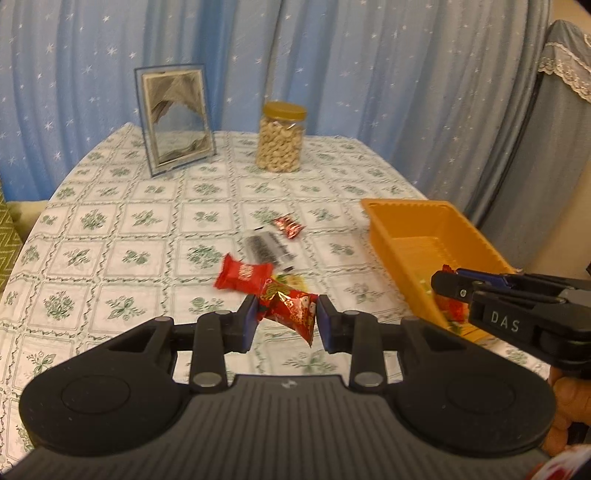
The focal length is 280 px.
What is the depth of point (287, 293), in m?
0.147
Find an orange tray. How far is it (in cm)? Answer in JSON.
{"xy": [415, 237], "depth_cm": 46.9}
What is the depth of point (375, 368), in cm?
6.5
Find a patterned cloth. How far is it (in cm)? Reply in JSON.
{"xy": [124, 247], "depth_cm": 34.6}
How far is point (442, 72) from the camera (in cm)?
76.2
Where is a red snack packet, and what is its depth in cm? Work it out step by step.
Location: (290, 227)
Opposite edges: (279, 216), (298, 234)
Size in the image = √((298 - 279)² + (234 - 216)²) = 26 px
Actual size ≈ 4.3 cm
Depth = focal length × actual size / size in the image = 280 × 4.3 / 26 = 46.3 cm
